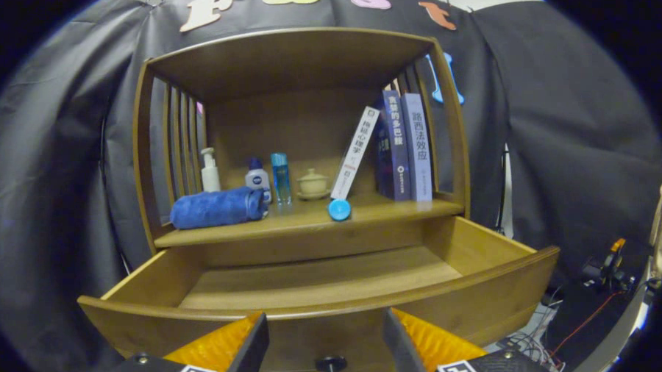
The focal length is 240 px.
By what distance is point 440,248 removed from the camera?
41.3 cm

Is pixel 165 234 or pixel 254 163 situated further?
pixel 254 163

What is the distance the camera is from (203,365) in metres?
0.06

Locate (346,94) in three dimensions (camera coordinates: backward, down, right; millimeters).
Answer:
(-702, -330, 47)

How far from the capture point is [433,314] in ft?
0.49

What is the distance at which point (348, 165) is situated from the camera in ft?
1.74

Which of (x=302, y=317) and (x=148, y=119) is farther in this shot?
(x=148, y=119)

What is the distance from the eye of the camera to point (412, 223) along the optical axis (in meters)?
0.48

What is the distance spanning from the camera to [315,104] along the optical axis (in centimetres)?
69.3

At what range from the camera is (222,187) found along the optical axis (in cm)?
66.4

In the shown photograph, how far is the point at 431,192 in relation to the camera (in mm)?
451

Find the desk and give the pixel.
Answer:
(380, 208)

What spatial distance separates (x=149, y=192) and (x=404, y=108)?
50.7 centimetres

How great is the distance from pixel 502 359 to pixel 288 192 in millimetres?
594

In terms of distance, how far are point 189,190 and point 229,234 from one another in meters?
0.24

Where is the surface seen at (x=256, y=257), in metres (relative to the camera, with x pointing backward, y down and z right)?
(-0.454, 0.164, -0.153)

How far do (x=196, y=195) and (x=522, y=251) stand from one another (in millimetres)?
550

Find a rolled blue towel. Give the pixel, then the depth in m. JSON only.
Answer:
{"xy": [217, 208], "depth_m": 0.381}

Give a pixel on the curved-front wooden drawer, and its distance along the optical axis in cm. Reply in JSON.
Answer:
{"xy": [321, 295], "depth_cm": 33.0}

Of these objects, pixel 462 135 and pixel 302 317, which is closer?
pixel 302 317
